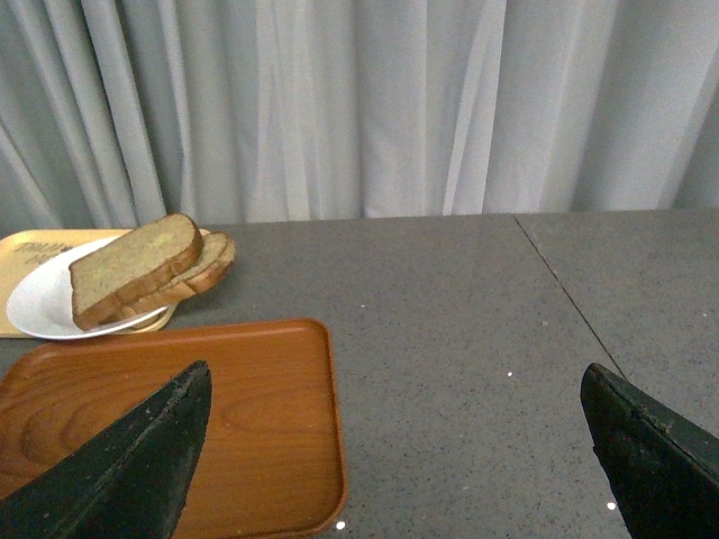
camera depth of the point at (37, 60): 53.7 cm
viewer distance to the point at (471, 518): 31.0 cm
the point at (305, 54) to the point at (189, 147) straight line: 20.5 cm
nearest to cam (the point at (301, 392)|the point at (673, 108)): the point at (301, 392)
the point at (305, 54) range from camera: 55.5 cm
